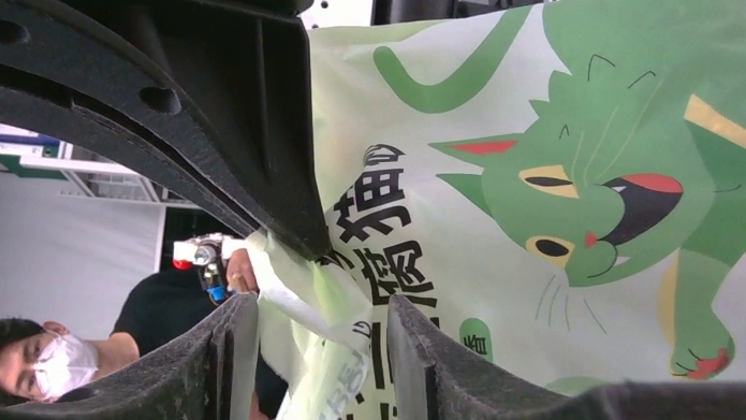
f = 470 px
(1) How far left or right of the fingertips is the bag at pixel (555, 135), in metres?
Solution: Probably 0.079 m right.
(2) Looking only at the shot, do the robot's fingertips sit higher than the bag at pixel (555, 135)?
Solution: No.
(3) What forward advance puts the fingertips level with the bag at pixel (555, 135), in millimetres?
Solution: About 48 mm, forward only.
